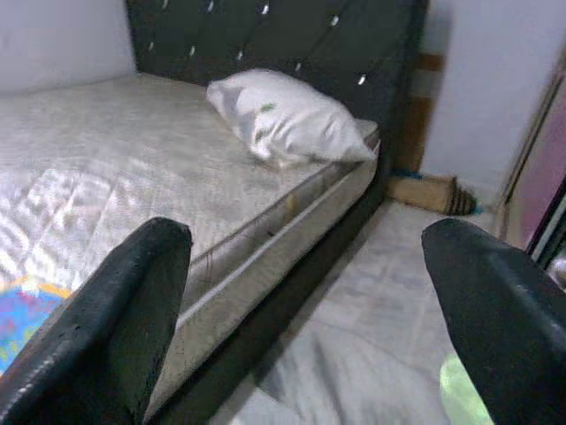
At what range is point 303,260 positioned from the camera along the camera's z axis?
3.368ft

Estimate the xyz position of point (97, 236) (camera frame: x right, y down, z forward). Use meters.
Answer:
(-0.357, 0.053, 0.685)

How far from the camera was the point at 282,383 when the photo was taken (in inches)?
34.73

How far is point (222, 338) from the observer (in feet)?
2.416

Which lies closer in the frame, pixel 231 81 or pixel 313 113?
pixel 313 113

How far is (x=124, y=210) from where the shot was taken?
0.766 m

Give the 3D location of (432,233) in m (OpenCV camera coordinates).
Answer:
(0.042, 0.007, 0.100)

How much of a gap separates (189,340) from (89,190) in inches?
17.61

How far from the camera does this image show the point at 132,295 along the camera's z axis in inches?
2.56

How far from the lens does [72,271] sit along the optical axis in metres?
0.604

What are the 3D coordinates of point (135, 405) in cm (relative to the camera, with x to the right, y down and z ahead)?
(-2.9, 3.9, 7.0)

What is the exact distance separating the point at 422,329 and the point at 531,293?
109.8 cm

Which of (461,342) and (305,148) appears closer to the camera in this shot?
(461,342)

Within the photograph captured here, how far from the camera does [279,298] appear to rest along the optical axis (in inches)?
36.17

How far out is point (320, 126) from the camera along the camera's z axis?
1.007 meters

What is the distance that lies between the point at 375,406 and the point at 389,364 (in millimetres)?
129

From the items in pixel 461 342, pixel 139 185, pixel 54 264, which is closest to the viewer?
pixel 461 342

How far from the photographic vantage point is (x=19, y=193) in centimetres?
80.8

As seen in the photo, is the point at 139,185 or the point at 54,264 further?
the point at 139,185

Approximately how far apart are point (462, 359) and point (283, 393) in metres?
0.879

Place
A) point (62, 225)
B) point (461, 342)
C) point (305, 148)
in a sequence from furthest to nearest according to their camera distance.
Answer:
point (305, 148) > point (62, 225) > point (461, 342)

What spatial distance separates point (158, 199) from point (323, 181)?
43.0 centimetres

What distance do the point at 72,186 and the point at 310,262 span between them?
648 millimetres
